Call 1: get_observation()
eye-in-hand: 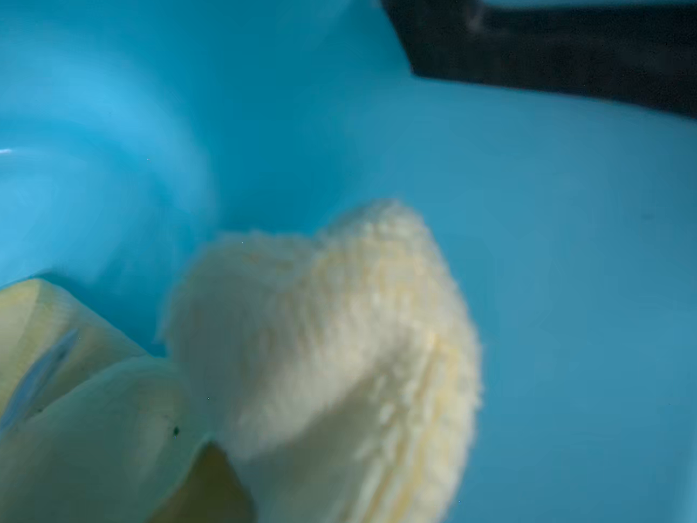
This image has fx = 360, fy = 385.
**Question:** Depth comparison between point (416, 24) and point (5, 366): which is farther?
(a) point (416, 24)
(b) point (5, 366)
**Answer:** b

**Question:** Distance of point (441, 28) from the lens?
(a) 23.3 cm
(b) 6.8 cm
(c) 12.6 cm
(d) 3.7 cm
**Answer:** b

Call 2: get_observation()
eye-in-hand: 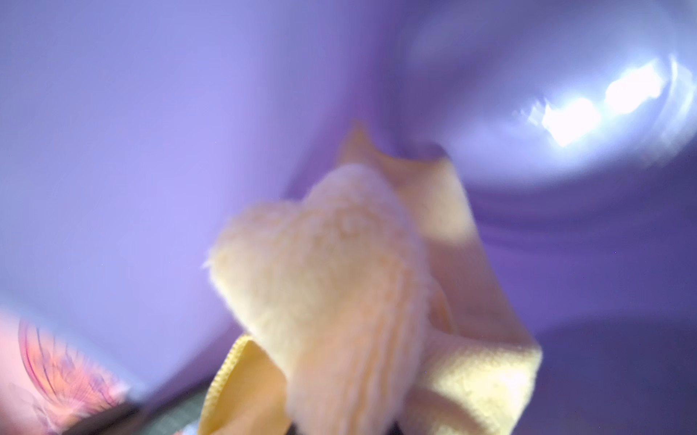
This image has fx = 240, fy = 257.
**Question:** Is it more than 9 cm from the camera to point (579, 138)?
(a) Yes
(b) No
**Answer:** a

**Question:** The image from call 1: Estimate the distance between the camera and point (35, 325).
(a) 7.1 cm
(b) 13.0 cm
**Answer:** b

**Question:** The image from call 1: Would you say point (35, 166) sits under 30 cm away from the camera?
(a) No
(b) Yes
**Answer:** b

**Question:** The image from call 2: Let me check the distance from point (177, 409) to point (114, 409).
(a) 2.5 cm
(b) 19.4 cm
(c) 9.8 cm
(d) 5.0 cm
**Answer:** a

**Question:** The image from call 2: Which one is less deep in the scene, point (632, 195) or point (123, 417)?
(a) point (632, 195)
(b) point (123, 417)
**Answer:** b

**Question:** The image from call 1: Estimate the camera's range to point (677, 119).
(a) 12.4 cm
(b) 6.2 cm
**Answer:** b

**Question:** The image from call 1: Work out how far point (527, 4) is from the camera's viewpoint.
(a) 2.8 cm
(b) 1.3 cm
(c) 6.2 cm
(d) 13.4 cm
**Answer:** c

